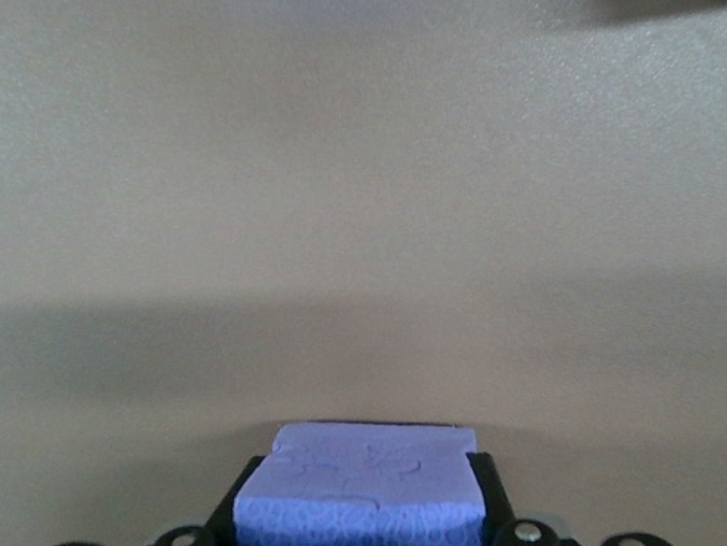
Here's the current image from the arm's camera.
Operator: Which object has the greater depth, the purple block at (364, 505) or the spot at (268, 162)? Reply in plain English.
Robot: Comparing how far the purple block at (364, 505) and the spot at (268, 162) are from the camera, the farther is the spot at (268, 162).
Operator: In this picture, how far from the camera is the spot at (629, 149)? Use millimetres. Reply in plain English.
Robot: The distance from the camera to the spot at (629, 149) is 164 millimetres.
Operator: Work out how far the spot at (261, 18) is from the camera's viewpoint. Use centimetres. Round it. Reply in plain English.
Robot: The range from the camera to the spot at (261, 18) is 17 centimetres.
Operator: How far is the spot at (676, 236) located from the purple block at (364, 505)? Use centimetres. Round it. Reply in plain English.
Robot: The straight-line distance between the spot at (676, 236) and the purple block at (364, 505) is 12 centimetres.
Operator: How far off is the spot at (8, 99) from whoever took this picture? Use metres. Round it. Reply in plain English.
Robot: The camera is separated from the spot at (8, 99) by 0.18 metres.
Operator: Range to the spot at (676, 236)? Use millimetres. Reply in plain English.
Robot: Looking through the camera, the spot at (676, 236) is about 166 millimetres away.
